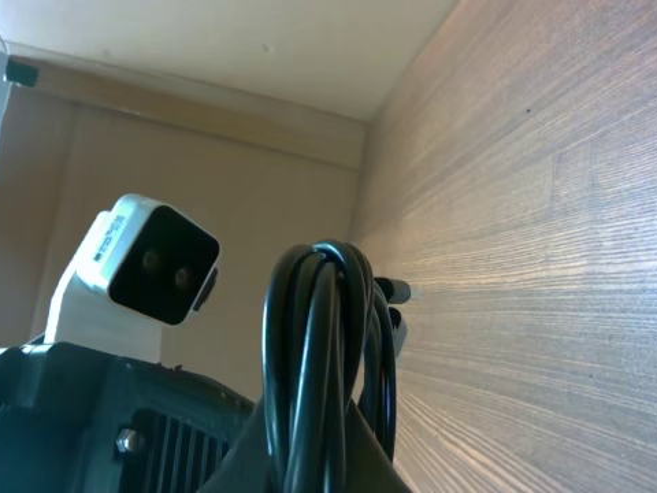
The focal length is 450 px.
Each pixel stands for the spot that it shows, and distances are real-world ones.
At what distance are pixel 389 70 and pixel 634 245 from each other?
59.1cm

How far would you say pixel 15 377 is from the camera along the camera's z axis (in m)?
0.13

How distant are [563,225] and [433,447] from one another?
0.819ft

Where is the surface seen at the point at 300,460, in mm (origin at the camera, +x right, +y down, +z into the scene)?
(-4, 32, 66)

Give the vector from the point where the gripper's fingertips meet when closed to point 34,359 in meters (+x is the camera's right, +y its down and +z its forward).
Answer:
(-0.084, -0.001, 0.034)

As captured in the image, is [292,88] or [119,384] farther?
[292,88]

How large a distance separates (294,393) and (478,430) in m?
0.34

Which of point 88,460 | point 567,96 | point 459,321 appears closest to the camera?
point 88,460

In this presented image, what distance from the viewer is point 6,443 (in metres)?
0.12

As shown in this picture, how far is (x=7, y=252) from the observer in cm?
83.5

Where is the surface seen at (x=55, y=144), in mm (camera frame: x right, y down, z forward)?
(-551, -206, 868)

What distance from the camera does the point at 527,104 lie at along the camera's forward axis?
0.39m

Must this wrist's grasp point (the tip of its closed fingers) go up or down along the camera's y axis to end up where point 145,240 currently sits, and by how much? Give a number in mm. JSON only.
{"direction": "up", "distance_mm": 37}

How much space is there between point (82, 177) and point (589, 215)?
0.89m

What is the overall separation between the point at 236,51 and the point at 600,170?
65.3cm

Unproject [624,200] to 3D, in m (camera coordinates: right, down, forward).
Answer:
(0.176, -0.027, 0.269)

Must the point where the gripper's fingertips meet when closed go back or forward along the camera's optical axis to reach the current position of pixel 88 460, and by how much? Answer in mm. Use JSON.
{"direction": "forward", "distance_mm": 33}

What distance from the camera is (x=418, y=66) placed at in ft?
2.28

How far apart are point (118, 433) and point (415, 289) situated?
453mm

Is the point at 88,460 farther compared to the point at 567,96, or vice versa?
the point at 567,96

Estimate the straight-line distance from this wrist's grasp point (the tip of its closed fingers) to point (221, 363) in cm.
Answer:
82.0

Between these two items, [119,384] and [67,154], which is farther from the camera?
[67,154]

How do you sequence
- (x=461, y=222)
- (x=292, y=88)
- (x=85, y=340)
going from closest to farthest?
(x=85, y=340) < (x=461, y=222) < (x=292, y=88)

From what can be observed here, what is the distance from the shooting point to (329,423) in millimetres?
71

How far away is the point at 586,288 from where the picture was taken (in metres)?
0.28

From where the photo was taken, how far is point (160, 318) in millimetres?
174

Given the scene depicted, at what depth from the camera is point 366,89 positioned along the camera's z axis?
32.49 inches
